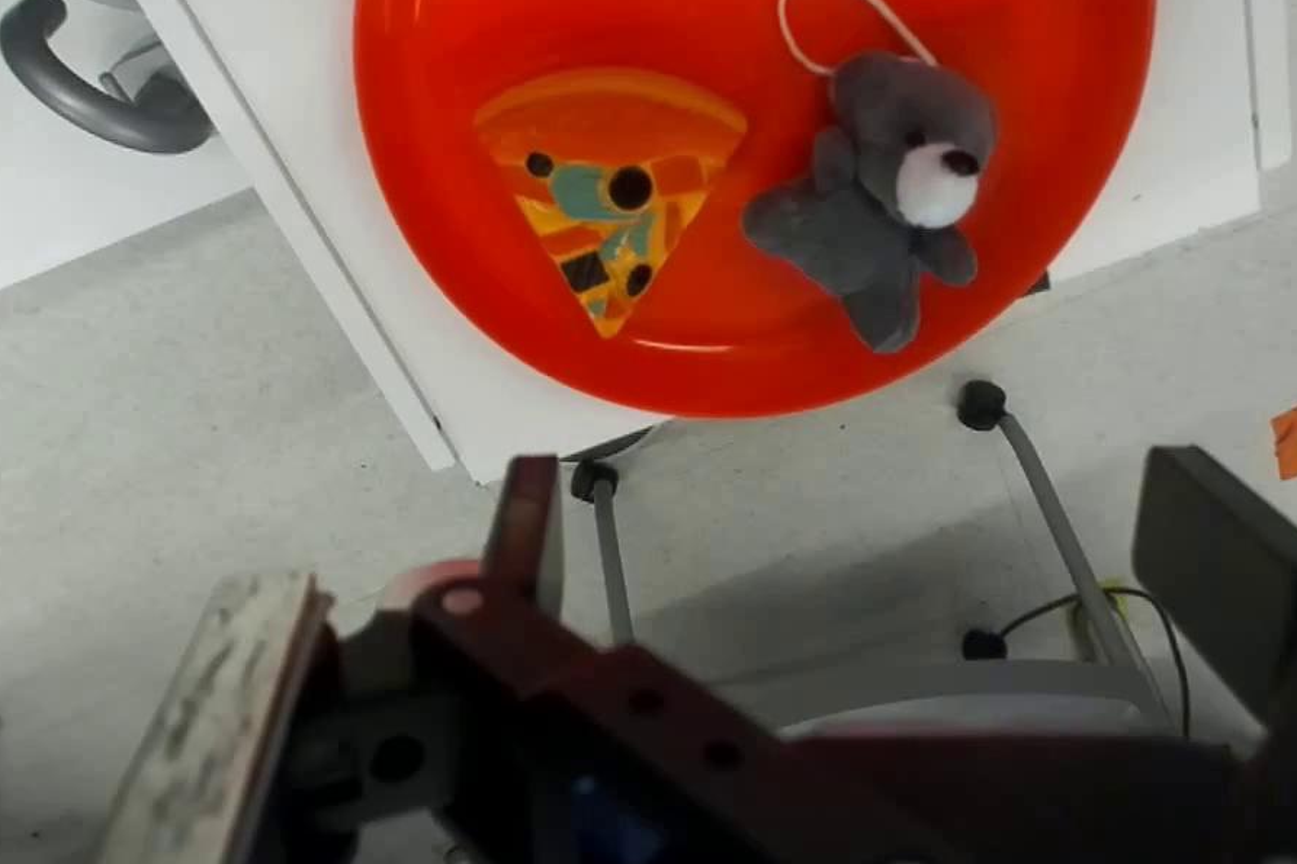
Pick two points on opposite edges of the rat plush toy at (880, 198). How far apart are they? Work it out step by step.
Real size ≈ 5.8 cm
Edges: (809, 279), (978, 90)
Apparent size = sqrt((978 - 809)^2 + (279 - 90)^2) = 254 px
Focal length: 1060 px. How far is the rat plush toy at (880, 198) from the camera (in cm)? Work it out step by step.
Depth = focal length * real size / apparent size = 1060 * 5.8 / 254 = 24.2 cm
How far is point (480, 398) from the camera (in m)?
0.311
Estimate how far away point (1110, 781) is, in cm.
8.9
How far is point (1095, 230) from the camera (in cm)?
28.9
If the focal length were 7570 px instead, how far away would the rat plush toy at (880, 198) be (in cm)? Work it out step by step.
Depth = focal length * real size / apparent size = 7570 * 5.8 / 254 = 172.9 cm
